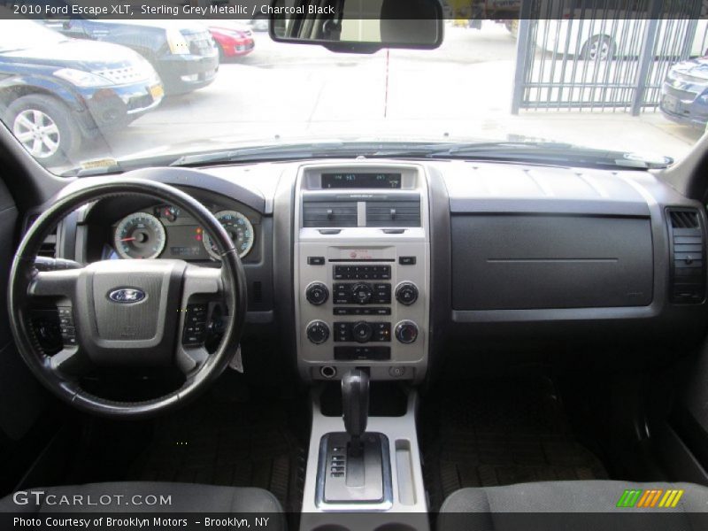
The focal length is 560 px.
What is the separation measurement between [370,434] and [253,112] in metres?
1.86

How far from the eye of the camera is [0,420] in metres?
1.94

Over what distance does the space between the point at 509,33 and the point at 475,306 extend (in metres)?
2.53

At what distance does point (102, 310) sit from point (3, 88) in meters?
1.27

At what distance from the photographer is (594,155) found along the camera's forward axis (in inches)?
97.7

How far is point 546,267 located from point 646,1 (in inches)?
95.3

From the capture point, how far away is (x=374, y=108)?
10.0ft

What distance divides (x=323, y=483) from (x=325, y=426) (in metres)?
0.30

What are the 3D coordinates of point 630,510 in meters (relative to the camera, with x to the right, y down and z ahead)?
(0.83, 0.73, 1.68)

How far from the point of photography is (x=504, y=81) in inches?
148

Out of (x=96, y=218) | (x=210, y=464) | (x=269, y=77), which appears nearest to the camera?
(x=96, y=218)

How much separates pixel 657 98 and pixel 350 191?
1.93 metres

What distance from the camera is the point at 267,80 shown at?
3.35 m

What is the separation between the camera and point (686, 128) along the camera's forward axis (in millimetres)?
2643

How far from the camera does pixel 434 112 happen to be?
10.9 feet

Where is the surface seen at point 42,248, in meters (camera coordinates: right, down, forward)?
(-1.13, -0.06, 2.04)

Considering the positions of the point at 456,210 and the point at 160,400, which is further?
the point at 456,210

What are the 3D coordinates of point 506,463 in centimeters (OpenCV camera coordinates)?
(70, 91, 257)

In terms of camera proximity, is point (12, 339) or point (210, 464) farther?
point (210, 464)

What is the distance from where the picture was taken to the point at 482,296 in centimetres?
218

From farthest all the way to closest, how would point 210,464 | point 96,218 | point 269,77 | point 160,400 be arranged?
point 269,77 > point 210,464 > point 96,218 > point 160,400

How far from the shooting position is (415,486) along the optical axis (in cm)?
196
